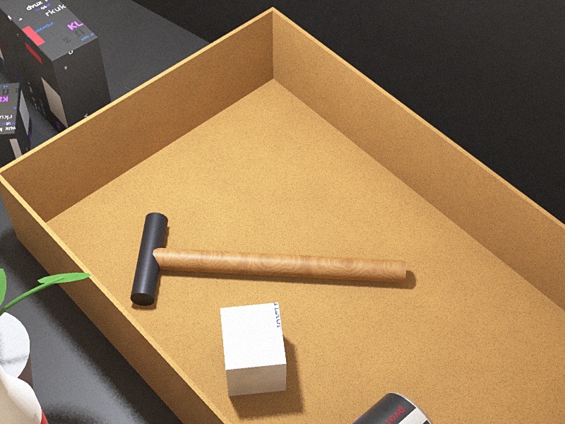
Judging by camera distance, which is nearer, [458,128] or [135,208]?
[135,208]

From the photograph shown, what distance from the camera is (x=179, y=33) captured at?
4.347ft

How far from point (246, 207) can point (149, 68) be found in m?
0.276

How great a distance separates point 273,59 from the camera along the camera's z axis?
1.238m

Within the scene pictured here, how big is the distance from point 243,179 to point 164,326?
0.732ft

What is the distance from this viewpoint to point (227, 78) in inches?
47.11

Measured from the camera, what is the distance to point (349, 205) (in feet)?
3.731

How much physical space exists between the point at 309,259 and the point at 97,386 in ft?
0.873

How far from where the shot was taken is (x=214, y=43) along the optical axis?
1138mm

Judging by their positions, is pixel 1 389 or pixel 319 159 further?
pixel 319 159

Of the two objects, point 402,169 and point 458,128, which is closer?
point 402,169

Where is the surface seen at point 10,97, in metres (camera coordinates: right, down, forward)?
(-0.328, -0.138, 1.146)

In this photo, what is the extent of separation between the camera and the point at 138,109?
3.645 ft

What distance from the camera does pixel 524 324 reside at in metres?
1.038

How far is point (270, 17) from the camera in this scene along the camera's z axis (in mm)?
1179

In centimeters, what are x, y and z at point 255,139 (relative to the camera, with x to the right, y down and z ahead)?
(-3.4, -9.1, 120.1)

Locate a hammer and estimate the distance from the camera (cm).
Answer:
[245,263], 105.8 cm

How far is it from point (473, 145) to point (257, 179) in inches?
13.83
